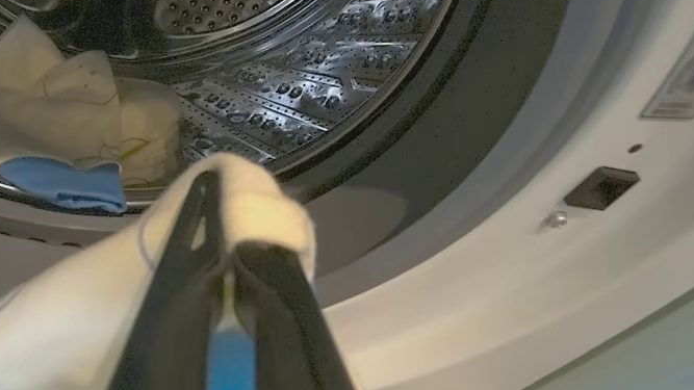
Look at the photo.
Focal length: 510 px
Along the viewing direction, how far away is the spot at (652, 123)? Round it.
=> 8 in
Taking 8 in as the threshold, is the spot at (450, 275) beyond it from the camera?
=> Yes
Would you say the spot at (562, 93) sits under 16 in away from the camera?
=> Yes
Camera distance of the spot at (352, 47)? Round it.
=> 18 in
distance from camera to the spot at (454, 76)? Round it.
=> 9 in
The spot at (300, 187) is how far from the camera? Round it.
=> 11 in
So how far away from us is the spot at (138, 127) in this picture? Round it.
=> 14 in
